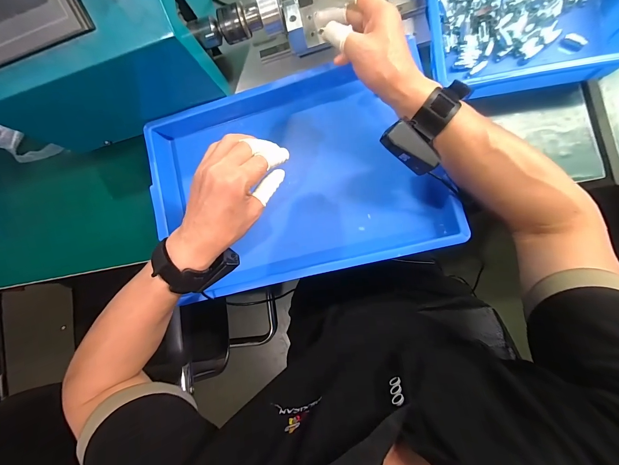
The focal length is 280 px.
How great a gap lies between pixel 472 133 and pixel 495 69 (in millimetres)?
173

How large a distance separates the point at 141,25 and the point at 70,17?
69 millimetres

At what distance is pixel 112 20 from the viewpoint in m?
0.300

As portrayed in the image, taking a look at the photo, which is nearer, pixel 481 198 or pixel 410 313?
pixel 481 198

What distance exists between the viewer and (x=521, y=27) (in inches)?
14.89

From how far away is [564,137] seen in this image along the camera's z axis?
382mm

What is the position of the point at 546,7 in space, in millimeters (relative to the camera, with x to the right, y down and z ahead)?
(311, -295, 369)

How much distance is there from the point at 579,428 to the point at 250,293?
1.093 metres

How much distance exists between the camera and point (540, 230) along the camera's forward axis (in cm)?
30.4

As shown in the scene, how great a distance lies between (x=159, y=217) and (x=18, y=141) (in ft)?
1.177

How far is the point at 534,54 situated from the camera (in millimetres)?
386

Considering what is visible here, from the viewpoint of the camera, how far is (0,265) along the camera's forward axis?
1.819 ft

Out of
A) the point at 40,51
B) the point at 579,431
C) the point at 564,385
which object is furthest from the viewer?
the point at 40,51

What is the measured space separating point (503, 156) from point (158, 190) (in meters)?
0.462

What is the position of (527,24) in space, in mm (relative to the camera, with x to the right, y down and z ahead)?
(292, -278, 376)

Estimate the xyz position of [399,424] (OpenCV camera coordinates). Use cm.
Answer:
(7.0, 15.0, 22.1)

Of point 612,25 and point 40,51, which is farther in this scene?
point 612,25

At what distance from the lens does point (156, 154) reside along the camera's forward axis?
0.448 metres

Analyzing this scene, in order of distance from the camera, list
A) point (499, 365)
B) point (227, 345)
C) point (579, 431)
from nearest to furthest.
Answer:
point (579, 431) → point (499, 365) → point (227, 345)

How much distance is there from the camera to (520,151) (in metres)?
0.300

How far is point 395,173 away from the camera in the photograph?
40.6 cm

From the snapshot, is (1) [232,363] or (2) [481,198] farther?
(1) [232,363]

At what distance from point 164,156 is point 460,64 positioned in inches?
18.67
